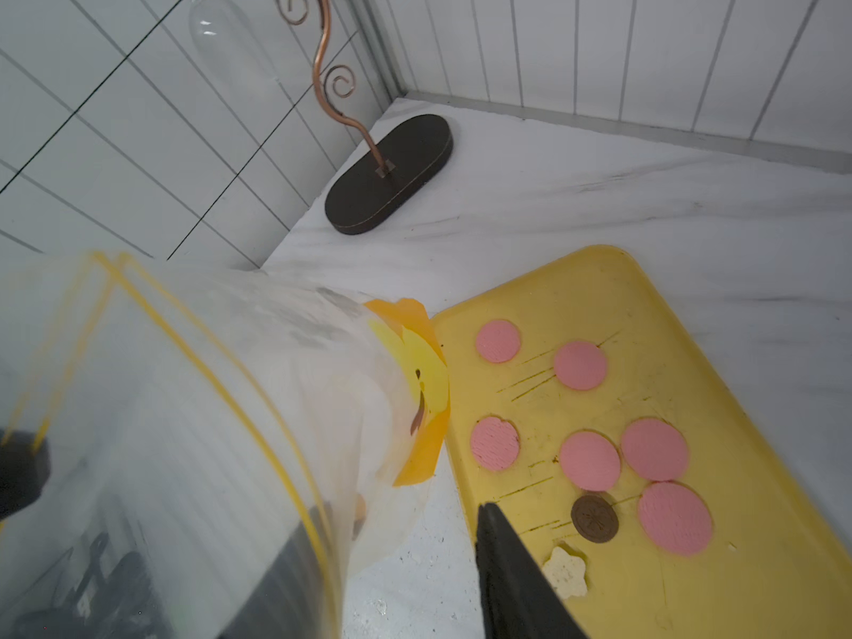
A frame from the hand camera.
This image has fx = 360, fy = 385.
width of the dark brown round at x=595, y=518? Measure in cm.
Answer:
The dark brown round at x=595, y=518: about 3.1 cm.
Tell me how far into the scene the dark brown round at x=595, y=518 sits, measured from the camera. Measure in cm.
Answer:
The depth is 27.2 cm.
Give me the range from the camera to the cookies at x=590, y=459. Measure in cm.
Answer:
29.0 cm from the camera.
